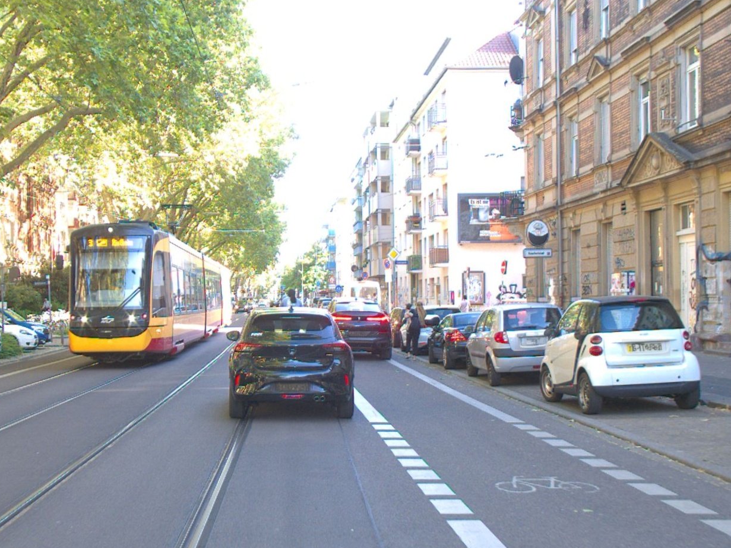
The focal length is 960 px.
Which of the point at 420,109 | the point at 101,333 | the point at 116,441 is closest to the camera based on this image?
the point at 116,441

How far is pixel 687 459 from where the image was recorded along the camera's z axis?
32.0 feet

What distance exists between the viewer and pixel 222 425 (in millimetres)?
11902

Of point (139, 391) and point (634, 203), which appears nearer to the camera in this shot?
point (139, 391)

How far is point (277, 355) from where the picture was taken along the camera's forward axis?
40.4 ft

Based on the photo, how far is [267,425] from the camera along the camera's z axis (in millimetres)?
12001

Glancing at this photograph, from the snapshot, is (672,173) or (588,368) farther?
(672,173)

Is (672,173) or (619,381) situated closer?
(619,381)

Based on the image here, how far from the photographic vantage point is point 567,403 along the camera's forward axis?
1468 cm

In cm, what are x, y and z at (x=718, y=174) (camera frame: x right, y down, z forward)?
(836, -224, 2340)

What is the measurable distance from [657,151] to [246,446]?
63.0 feet

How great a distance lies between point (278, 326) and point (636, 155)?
57.2 ft

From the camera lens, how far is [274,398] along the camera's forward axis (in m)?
12.1

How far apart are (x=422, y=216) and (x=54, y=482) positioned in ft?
201

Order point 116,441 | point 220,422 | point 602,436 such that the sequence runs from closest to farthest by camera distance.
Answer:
point 116,441 → point 602,436 → point 220,422

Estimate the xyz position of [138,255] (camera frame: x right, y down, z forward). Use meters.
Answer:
(-5.76, -0.46, 24.07)

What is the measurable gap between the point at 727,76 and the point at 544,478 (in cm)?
1684

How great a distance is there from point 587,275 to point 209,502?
88.1 ft

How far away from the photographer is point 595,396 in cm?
1334

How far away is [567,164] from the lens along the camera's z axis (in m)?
34.8

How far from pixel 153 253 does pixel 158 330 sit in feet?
6.34

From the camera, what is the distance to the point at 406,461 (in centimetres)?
938

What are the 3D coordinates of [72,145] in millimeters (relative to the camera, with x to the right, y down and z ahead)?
(-12885, -5373, 41552)
